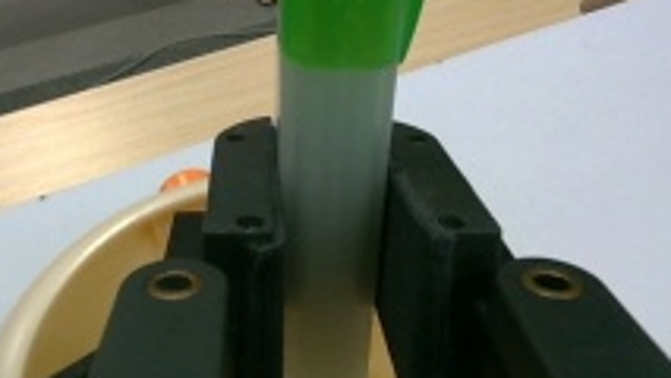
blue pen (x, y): No blue pen in this image
spatial distance the pen seen at (335, 222) to the surface at (184, 130) (inches): 11
